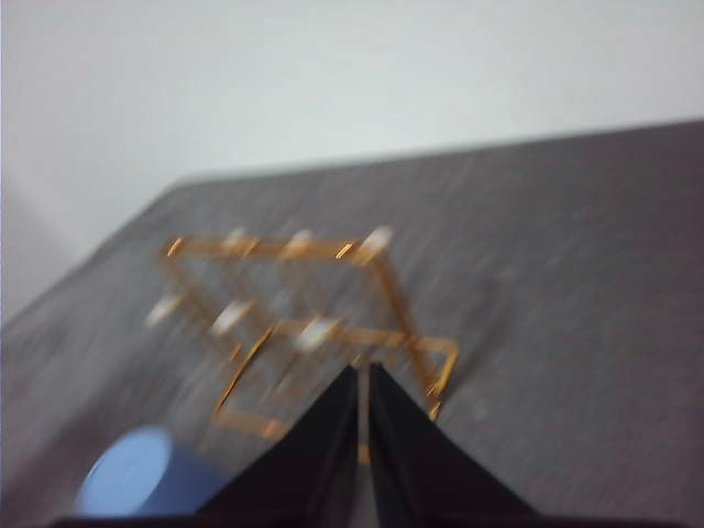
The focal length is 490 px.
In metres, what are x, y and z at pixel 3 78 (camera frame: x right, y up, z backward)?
(-0.777, 0.401, -1.077)

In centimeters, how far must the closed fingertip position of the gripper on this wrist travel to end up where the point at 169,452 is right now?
21.5

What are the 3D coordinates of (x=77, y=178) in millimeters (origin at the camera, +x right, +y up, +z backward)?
(-703, 208, -1238)

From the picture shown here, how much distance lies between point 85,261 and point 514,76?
790 millimetres

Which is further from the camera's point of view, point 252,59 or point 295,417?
point 252,59

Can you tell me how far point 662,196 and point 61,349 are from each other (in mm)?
783

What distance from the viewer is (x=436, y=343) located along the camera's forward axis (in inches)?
18.69

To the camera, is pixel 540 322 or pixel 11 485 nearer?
pixel 540 322

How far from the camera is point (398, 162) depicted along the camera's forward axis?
0.80 metres

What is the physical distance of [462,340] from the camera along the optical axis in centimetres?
46.8

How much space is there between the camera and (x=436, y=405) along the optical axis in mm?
420

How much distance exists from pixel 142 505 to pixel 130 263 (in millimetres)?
651

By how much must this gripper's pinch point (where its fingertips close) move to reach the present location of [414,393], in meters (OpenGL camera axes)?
(0.046, -0.087, -0.317)

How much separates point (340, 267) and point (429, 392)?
24.8cm

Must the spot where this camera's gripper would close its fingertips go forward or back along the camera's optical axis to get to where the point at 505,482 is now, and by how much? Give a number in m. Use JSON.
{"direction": "forward", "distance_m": 0.232}

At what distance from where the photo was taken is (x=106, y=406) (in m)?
0.57

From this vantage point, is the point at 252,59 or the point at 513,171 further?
the point at 252,59

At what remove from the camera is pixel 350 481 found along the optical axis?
0.11 meters

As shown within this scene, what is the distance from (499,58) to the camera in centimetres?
66.6

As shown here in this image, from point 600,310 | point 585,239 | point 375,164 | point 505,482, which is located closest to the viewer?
point 505,482

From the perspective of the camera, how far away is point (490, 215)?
60.2 centimetres

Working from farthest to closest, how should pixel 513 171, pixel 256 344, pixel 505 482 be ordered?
pixel 513 171 > pixel 256 344 > pixel 505 482

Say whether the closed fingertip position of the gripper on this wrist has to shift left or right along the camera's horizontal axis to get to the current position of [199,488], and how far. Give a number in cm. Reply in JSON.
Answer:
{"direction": "left", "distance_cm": 9.6}

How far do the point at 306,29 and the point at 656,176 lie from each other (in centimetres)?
52.3

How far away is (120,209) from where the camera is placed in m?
1.26

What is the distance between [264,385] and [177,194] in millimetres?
649

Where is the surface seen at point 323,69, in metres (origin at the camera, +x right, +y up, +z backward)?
(-0.058, 0.304, -0.784)
